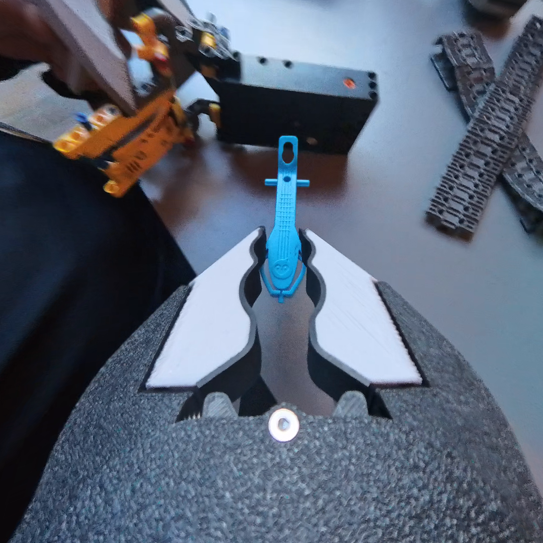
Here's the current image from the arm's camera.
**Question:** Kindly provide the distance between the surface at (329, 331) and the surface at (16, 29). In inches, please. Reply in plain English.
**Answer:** Measured point to point, the surface at (329, 331) and the surface at (16, 29) are 10.5 inches apart.

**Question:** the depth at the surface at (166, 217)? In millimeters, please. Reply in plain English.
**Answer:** The surface at (166, 217) is at a depth of 206 millimeters.

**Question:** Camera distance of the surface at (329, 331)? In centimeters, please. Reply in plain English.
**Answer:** In this image, the depth of the surface at (329, 331) is roughly 7.7 centimeters.

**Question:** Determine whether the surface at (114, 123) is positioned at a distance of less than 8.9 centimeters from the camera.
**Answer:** no

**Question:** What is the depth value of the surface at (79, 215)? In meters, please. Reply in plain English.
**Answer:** From the lens, the surface at (79, 215) is about 0.205 meters away.

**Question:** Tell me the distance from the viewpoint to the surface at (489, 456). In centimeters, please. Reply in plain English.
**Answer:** Along the camera's viewing axis, the surface at (489, 456) is 5.0 centimeters out.

